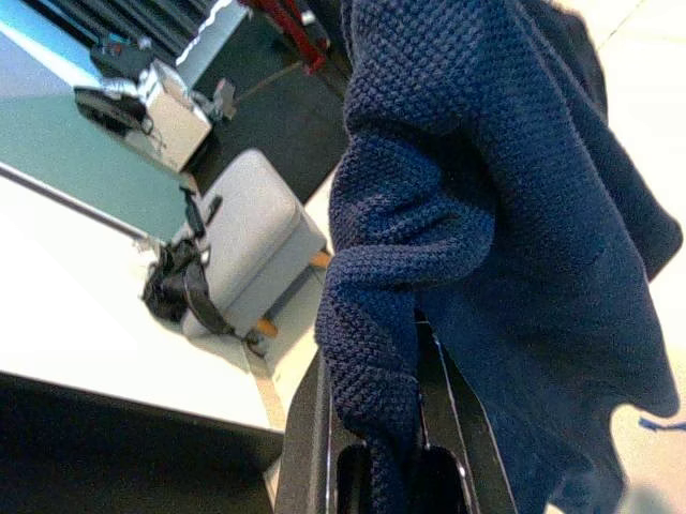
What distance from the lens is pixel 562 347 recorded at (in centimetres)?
12.8

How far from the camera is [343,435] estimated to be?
66 mm

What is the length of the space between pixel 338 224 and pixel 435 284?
21 mm

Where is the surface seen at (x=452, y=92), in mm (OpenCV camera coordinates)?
(17, -26, 68)

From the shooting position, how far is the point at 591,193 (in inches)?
3.26

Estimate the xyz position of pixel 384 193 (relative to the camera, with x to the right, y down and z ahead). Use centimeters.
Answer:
(0.7, -1.1, 7.6)

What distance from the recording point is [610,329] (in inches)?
4.53

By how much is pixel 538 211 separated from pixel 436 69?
33 millimetres

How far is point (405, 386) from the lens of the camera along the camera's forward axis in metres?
0.069

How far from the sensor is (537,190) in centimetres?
7.9

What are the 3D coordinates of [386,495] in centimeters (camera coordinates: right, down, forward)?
(0.6, 3.6, 6.6)

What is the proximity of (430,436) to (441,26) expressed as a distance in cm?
6.3

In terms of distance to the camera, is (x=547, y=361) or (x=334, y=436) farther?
(x=547, y=361)

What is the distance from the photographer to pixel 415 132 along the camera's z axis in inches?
2.91

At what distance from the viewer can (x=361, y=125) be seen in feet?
0.250

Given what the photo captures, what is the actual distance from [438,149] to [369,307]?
3.0 cm

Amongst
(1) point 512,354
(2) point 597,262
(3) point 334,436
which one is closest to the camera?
(3) point 334,436

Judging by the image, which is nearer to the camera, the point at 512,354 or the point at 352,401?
the point at 352,401

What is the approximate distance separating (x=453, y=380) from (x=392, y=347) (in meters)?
0.014

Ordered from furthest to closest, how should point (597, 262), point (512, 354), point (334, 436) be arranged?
point (512, 354)
point (597, 262)
point (334, 436)

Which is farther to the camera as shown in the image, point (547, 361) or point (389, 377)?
point (547, 361)

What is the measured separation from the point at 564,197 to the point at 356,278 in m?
0.042

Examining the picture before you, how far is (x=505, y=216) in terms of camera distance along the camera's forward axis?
0.278 ft
